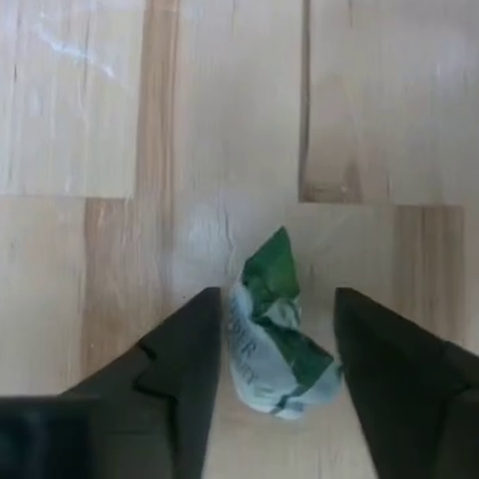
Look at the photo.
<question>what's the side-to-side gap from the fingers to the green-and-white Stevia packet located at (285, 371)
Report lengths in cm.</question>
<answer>left by 0.2</answer>
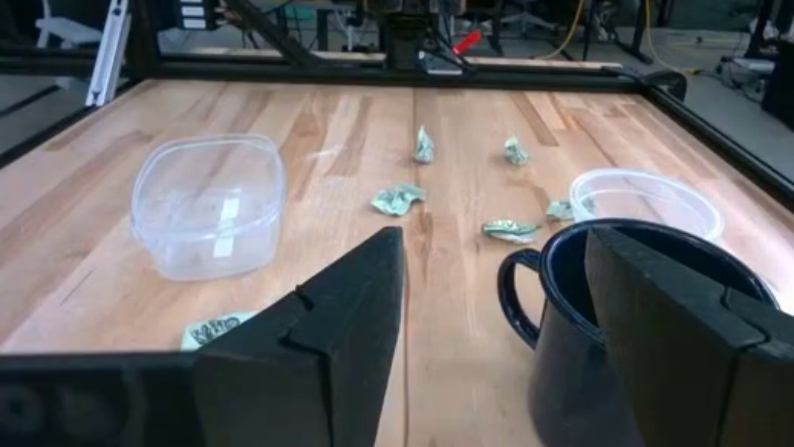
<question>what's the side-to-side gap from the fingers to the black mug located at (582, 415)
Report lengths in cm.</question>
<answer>right by 4.3</answer>
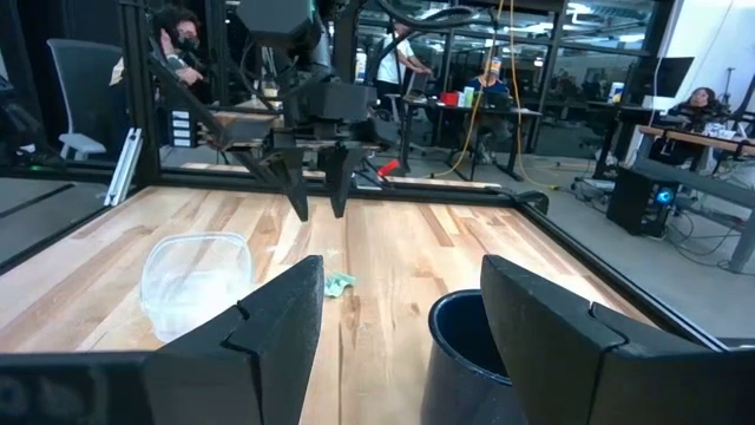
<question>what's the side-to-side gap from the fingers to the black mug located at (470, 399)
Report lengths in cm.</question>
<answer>right by 4.0</answer>
